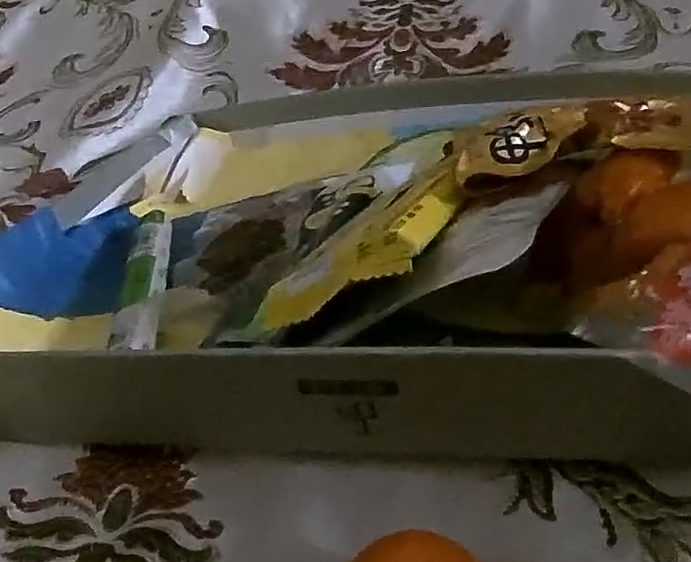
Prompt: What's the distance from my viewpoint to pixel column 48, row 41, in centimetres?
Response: The depth is 57.4 centimetres.

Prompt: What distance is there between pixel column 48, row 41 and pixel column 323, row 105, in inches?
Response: It comes to 12.1 inches.

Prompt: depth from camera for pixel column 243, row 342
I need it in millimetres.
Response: It's 230 millimetres away.

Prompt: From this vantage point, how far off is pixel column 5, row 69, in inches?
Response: Roughly 22.0 inches from the viewpoint.

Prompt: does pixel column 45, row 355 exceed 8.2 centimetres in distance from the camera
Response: Yes

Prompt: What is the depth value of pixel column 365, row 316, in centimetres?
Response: It's 19.4 centimetres away.

